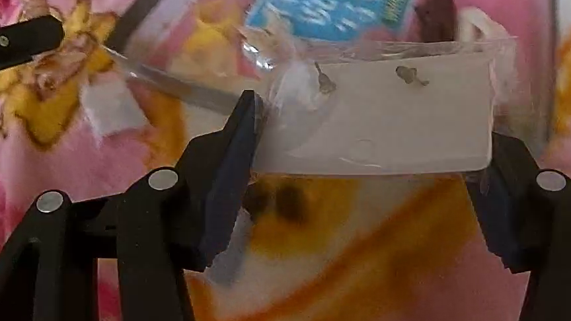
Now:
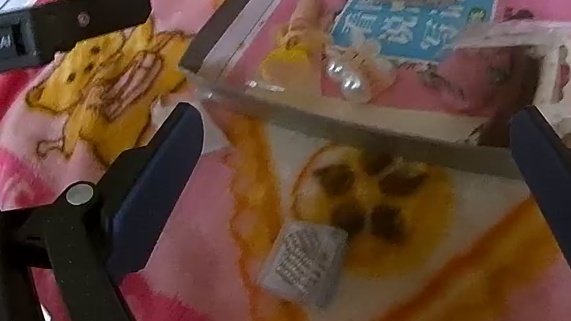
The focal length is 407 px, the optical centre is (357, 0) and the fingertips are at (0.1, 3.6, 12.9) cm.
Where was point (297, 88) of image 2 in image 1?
[215, 67]
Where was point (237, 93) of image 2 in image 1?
[158, 72]
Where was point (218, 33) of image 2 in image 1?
[144, 14]
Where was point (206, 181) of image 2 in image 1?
[125, 158]
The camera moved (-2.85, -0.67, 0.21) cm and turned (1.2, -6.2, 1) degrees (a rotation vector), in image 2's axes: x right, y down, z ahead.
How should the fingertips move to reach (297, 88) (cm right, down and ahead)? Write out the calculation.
In image 1: (215, 67)
Lens distortion: too large to triangulate
Estimated depth ≈ 27.5 cm
Right of the camera = (x - centre x) × depth / focal length = (297 - 357) × 27.5 / 407 = -4.1 cm
Down from the camera = (y - centre y) × depth / focal length = (88 - 0) × 27.5 / 407 = 5.9 cm
From the fingertips = (right, down, depth) - fingertips = (-4.1, 5.9, 27.5) - (0.1, 3.6, 12.9) = (-4.2, 2.3, 14.6) cm
Between the fingers? no
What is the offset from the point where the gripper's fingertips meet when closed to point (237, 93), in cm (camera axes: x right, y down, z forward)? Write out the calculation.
In image 1: (158, 72)
Lens distortion: too large to triangulate
Estimated depth ≈ 25.2 cm
Right of the camera ≈ -7.8 cm
Down from the camera ≈ 6.0 cm
From the fingertips = (right, down, depth) - fingertips = (-7.8, 6.0, 25.2) - (0.1, 3.6, 12.9) = (-7.9, 2.4, 12.3) cm
Between the fingers? no
